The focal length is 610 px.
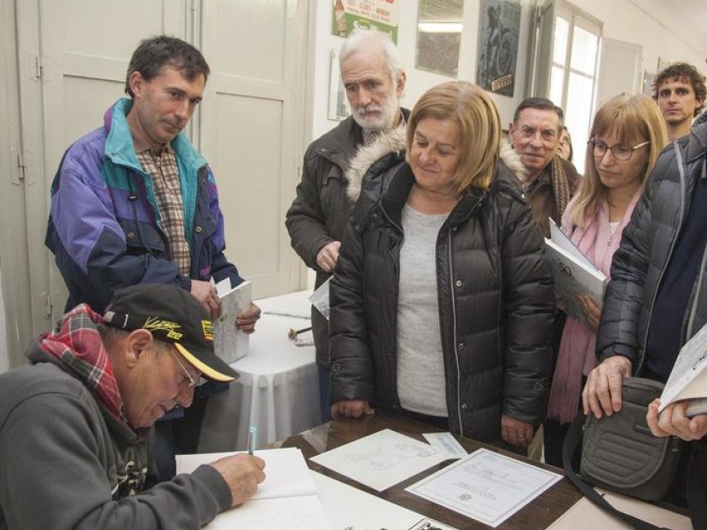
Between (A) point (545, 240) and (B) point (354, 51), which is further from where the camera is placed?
(B) point (354, 51)

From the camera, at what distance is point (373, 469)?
120cm

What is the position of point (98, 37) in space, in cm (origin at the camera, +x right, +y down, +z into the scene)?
(-97, -87, 244)

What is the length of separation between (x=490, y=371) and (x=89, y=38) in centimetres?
197

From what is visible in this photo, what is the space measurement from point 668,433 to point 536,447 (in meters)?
1.44

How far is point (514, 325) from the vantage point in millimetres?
1486

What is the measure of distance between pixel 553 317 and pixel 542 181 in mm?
853

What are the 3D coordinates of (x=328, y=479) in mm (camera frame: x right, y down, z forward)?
(-44, 402, 1153)

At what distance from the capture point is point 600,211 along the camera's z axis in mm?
1748

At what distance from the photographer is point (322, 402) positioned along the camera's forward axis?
81.3 inches

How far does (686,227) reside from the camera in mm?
1217

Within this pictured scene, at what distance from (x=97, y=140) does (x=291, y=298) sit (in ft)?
4.87

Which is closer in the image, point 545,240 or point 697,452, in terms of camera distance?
point 697,452

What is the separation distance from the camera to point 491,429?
150 cm

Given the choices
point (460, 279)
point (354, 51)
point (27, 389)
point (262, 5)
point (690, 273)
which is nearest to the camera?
point (27, 389)

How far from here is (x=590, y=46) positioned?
6.03m

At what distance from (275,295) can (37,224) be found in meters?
1.32

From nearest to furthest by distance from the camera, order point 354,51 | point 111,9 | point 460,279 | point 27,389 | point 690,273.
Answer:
point 27,389
point 690,273
point 460,279
point 354,51
point 111,9

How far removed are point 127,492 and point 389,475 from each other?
47cm

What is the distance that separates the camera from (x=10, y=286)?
7.56ft

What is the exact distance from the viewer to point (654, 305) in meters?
1.25

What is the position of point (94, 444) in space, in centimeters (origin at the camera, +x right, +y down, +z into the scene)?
(-38, 26, 94)

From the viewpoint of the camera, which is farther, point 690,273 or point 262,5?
point 262,5
